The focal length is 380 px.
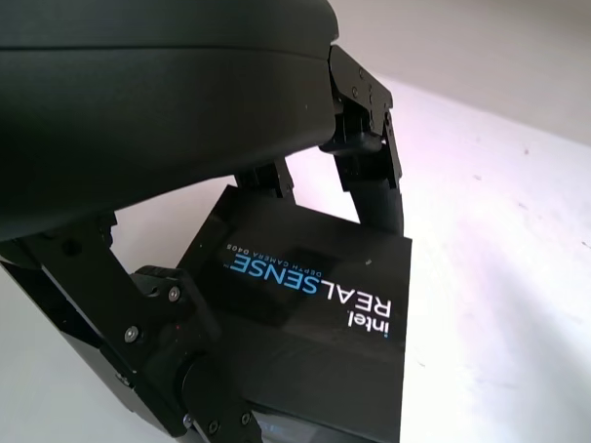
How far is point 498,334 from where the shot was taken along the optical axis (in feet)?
0.83

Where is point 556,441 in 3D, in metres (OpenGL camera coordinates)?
(0.147, -0.124, -0.213)

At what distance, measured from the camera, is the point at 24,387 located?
0.17m

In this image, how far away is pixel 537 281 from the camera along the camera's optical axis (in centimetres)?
29.2

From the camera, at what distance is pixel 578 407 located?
23.0 centimetres

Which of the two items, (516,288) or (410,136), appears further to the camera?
(410,136)

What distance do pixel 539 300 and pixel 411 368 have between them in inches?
5.09

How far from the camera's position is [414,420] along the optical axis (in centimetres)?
20.5

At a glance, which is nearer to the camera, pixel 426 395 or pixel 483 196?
pixel 426 395

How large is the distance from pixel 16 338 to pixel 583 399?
322 mm

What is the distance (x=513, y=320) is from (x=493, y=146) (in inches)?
9.30

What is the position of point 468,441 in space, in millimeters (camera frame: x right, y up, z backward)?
(93, -118, -203)

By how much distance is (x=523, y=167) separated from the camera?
1.339 ft

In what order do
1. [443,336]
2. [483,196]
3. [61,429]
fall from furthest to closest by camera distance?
[483,196]
[443,336]
[61,429]

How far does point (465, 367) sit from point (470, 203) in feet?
0.54

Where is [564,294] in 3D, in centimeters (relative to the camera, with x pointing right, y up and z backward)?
(20.6, -5.6, -28.9)

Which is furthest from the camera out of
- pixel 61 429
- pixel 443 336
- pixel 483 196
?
pixel 483 196

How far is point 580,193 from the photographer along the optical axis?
395 millimetres

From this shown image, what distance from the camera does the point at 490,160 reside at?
15.91 inches

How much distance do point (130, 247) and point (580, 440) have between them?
0.28 metres

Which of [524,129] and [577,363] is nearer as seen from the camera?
[577,363]

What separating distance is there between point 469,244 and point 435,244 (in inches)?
1.26

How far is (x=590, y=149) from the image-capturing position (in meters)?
0.47
